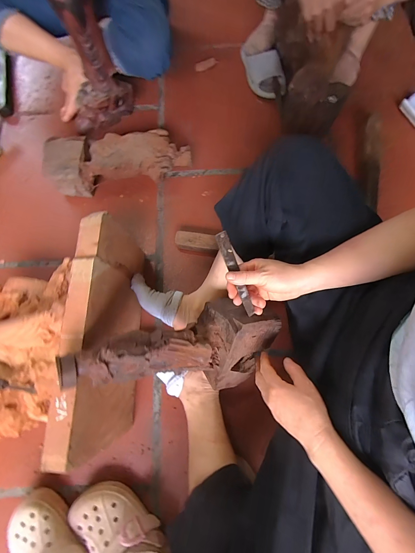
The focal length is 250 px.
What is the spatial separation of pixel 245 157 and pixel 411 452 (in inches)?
34.28

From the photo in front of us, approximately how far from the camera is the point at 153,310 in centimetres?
57.7

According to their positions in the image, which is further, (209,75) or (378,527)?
(209,75)

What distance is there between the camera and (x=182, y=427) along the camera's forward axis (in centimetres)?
56.4

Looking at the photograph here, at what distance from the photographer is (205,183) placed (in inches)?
29.01

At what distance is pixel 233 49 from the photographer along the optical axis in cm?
86.1

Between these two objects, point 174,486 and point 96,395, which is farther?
point 174,486

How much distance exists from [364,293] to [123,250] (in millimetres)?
453

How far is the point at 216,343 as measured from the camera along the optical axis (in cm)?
45.3

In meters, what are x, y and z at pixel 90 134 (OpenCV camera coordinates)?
(-0.370, -0.450, 0.799)

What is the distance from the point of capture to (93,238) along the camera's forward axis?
17.68 inches

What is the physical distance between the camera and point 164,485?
525 millimetres

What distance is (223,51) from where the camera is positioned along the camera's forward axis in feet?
2.819

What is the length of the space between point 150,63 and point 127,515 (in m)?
0.974

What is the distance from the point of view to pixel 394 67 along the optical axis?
91.4cm

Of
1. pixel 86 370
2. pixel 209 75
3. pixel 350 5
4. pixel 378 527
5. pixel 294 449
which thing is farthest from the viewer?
pixel 209 75

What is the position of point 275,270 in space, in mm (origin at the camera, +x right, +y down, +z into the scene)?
(102, -9, 382)

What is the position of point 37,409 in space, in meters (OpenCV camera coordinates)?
(-0.289, 0.226, 0.429)

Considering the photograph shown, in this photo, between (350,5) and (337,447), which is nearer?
(337,447)

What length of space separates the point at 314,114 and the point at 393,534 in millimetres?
785

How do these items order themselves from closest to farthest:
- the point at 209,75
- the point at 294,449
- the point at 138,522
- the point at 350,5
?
the point at 294,449, the point at 138,522, the point at 350,5, the point at 209,75

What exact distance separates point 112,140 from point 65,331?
538mm

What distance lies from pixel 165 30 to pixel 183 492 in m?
1.021
